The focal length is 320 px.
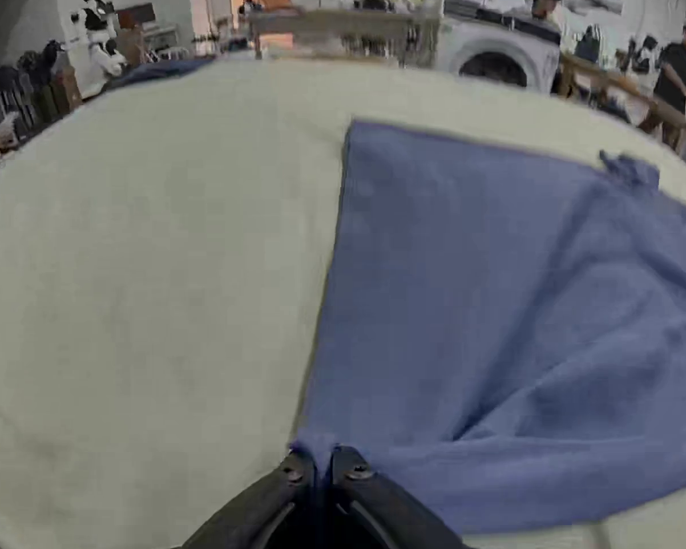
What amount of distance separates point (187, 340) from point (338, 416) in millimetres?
100

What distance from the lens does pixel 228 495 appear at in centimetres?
12.2

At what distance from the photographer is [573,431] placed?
0.131 m

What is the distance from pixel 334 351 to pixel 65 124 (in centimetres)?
79.3

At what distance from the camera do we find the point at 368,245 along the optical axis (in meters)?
0.243

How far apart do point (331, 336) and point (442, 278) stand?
9.2cm

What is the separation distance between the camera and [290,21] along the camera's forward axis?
1193 mm

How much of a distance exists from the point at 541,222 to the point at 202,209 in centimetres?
31.8

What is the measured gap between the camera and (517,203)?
30.0 centimetres

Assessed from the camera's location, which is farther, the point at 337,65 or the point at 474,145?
the point at 337,65

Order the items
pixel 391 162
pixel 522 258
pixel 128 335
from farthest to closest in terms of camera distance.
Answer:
pixel 391 162 → pixel 522 258 → pixel 128 335

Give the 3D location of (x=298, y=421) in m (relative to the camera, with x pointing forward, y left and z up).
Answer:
(0.152, 0.022, -0.074)

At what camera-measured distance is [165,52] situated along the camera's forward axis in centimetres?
301.4

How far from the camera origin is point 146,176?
0.307 meters

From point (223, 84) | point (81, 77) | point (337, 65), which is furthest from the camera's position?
point (81, 77)

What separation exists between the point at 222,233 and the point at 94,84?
385.7 cm

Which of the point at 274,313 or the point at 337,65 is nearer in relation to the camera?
the point at 274,313

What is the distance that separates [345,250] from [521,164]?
285 millimetres

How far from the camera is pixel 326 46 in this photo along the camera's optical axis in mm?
1676

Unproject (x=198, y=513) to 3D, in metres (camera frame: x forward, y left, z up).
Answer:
(0.113, 0.066, -0.111)

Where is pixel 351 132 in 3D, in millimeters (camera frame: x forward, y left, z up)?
(384, -13, 178)

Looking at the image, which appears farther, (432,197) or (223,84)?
(223,84)

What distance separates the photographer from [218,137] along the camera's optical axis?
1.230 feet
